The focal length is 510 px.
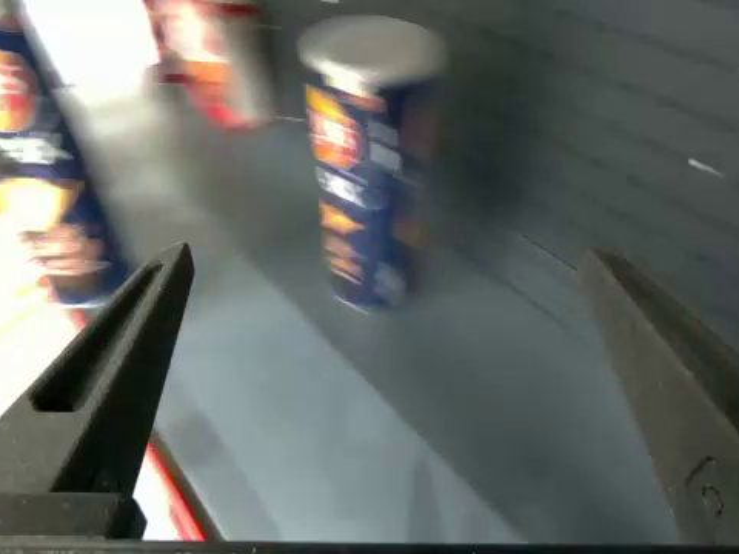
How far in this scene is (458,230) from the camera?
1.551ft

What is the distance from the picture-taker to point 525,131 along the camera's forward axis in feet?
1.267

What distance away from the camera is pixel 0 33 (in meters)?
0.242

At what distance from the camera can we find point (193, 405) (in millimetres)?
373

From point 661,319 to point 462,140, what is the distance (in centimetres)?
36.3

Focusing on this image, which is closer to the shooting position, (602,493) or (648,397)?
(648,397)

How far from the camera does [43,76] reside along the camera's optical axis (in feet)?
0.881

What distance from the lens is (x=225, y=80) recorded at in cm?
58.3

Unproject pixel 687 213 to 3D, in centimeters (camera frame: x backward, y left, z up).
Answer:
(-32.6, -20.2, 4.1)

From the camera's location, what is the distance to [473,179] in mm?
450

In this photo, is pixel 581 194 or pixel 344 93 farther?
pixel 581 194

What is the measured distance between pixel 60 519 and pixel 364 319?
37.0 centimetres

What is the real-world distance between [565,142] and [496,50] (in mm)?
85

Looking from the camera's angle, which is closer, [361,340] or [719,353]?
[719,353]

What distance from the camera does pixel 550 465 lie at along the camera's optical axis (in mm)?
346

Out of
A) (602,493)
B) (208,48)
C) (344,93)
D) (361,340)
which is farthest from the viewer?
(208,48)

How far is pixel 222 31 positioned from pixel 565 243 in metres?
0.421

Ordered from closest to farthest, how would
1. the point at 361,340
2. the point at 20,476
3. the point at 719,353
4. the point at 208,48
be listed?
the point at 20,476 < the point at 719,353 < the point at 361,340 < the point at 208,48

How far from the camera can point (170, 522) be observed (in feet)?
1.061

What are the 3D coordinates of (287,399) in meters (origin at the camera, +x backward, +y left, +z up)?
(-0.378, 0.062, -0.092)

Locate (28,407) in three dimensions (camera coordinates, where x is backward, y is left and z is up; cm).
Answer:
(-7.4, 5.2, -2.0)

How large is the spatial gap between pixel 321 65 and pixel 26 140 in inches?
6.74

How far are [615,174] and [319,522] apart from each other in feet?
1.003
